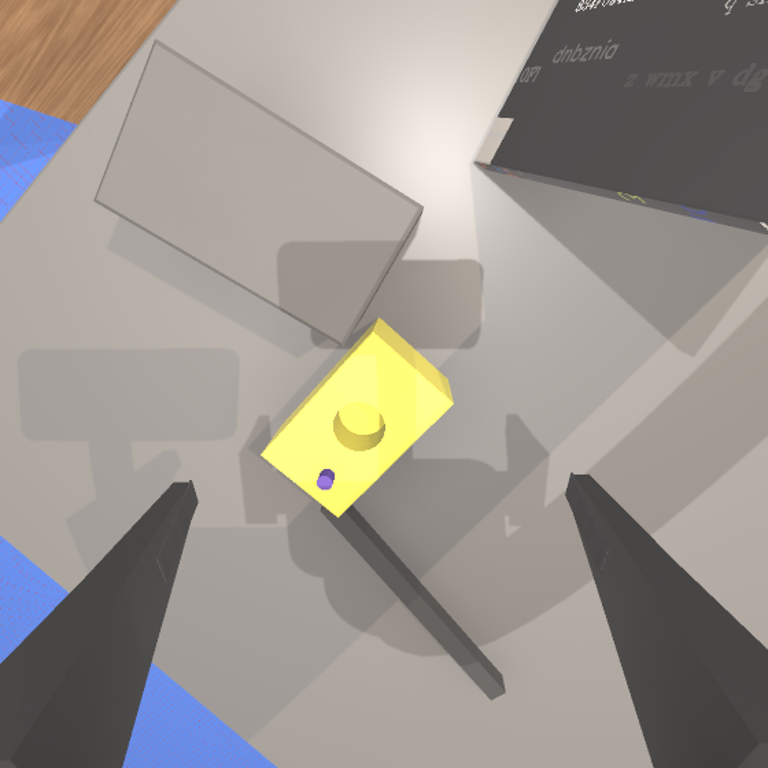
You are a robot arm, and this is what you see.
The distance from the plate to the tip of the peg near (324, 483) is 7 millimetres.
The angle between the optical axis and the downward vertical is 17°.
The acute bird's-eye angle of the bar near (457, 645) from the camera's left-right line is 52°.
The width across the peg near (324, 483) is 6 millimetres.
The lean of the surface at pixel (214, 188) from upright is 90°.
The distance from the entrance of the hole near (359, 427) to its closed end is 18 millimetres.
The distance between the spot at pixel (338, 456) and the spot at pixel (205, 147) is 119 millimetres.
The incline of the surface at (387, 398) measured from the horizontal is 0°.
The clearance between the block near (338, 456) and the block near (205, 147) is 5 millimetres.
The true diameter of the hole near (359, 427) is 21 millimetres.
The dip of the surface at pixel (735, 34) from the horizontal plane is 62°.
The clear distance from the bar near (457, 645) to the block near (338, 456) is 7 millimetres.
